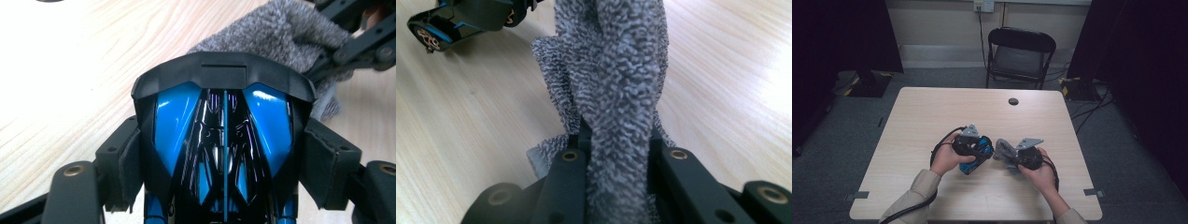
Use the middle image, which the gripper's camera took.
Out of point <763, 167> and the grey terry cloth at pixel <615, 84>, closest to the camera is the grey terry cloth at pixel <615, 84>.
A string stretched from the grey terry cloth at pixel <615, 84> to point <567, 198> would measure 4 cm.
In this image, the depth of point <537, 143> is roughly 14 cm.
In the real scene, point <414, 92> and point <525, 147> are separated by 10 cm, point to point.
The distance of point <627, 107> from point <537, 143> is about 9 cm.
